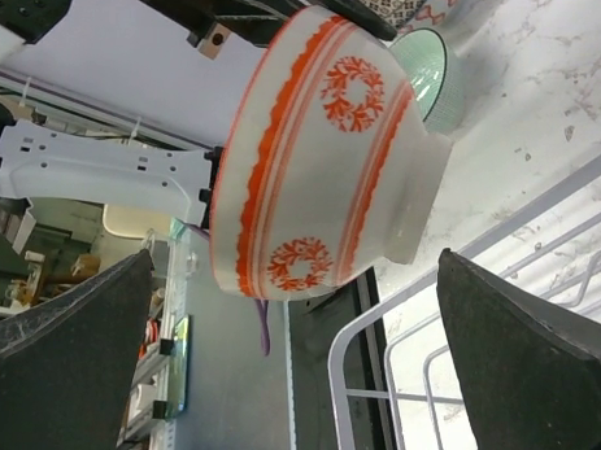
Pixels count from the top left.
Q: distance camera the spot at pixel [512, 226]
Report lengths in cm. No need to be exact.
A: 23
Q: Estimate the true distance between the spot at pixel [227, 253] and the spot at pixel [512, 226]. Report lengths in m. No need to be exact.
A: 0.14
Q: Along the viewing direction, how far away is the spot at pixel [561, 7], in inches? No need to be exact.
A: 15
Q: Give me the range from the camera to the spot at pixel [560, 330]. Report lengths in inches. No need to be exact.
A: 4
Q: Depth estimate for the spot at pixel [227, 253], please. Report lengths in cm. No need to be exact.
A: 15
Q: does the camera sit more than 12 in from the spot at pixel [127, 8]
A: yes
